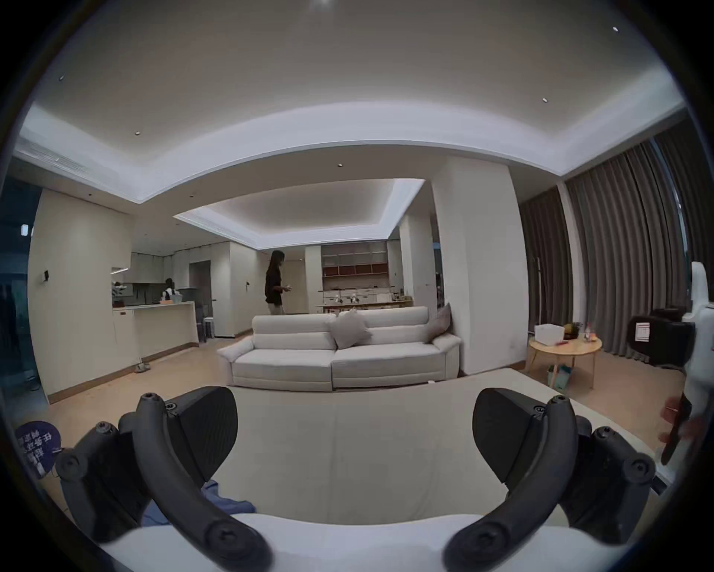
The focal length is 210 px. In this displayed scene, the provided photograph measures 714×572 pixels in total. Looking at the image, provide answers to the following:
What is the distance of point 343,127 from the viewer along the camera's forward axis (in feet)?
5.462

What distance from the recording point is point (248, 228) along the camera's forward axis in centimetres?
469.5

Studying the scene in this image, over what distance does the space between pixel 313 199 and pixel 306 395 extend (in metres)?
3.299

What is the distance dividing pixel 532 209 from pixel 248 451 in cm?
450.9

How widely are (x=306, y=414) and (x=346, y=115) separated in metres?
2.379

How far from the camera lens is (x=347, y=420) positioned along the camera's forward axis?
2.635ft

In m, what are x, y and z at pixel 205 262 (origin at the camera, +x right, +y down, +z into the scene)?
(-4.043, -0.641, 4.657)

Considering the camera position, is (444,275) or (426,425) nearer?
(426,425)

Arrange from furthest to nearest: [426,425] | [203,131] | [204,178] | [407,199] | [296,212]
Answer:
[296,212] > [407,199] > [204,178] > [203,131] > [426,425]

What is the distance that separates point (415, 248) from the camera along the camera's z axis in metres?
3.850

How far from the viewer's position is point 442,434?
63.5cm

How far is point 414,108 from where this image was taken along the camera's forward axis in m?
1.577

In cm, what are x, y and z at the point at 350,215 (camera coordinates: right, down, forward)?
(-14.5, -160.3, 457.1)

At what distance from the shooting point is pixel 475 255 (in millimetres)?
1802

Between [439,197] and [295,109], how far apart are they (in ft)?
5.975

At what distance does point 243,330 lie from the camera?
493.4 cm

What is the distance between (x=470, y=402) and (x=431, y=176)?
2450mm

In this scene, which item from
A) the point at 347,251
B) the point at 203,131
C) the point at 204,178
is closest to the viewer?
the point at 203,131

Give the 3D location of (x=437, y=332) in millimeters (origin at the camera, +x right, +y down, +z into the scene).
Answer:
(859, 494, 2139)

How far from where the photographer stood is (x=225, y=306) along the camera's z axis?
14.556 feet

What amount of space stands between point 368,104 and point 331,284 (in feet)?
15.374

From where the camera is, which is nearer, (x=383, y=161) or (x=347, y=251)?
(x=383, y=161)

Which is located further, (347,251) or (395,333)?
(347,251)
